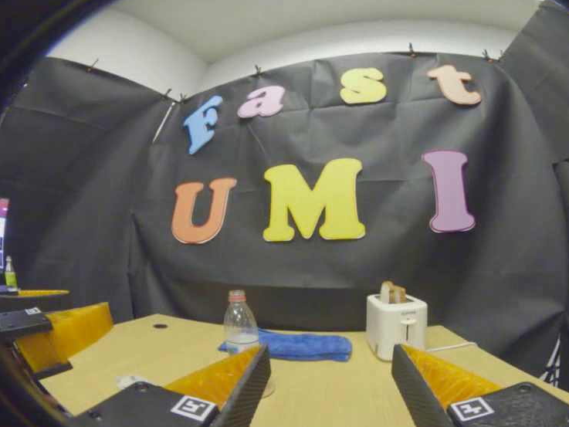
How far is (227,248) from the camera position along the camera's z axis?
37.04 inches

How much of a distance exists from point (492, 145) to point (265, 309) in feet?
3.54

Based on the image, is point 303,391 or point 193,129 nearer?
point 303,391

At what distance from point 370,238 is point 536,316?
70.6 cm

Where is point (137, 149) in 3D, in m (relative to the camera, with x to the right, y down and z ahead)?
(-0.796, -0.422, 1.158)

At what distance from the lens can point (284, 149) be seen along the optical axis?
3.206ft

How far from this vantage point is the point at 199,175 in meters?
1.07

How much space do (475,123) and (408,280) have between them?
0.72 m

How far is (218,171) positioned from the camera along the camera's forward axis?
104.1 centimetres

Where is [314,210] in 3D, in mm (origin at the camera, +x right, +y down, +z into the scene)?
(104, -14, 879)

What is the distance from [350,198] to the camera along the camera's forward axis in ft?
2.77

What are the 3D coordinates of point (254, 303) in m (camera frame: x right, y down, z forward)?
(-0.117, 0.360, 0.861)

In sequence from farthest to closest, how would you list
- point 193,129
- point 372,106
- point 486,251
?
point 193,129 → point 372,106 → point 486,251

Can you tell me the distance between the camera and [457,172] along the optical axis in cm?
71.9

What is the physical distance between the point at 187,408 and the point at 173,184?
3.890 feet

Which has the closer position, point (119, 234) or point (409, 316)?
point (409, 316)

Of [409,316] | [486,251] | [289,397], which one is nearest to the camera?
[289,397]

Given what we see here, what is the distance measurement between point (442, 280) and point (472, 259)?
0.13 meters

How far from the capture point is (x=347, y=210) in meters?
0.84

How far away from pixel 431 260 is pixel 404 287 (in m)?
0.14

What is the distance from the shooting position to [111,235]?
0.94m

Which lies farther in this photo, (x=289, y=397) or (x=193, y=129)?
(x=193, y=129)

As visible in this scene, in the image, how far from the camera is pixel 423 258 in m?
0.71
